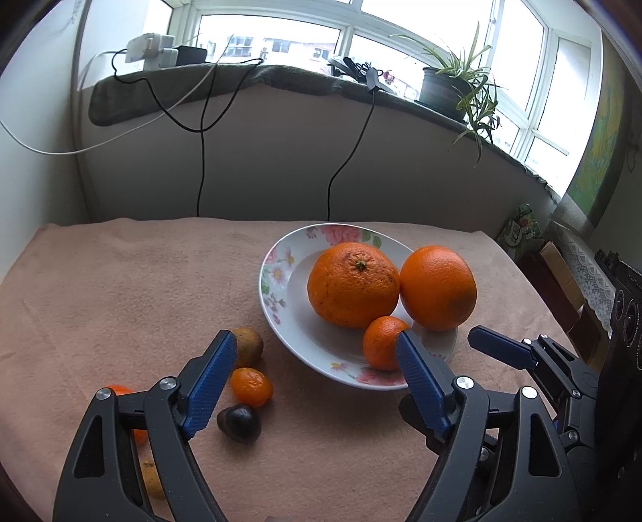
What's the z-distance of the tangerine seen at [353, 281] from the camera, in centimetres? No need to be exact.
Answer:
Close to 17 centimetres.
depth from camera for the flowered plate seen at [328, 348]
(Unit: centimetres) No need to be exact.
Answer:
17 centimetres or so.
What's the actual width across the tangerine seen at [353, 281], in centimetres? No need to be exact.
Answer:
Best guess: 7 centimetres.
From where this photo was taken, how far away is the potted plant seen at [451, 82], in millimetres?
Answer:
Depth: 372 millimetres.
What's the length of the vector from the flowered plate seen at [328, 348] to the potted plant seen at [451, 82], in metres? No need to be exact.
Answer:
My estimate is 0.59 metres.
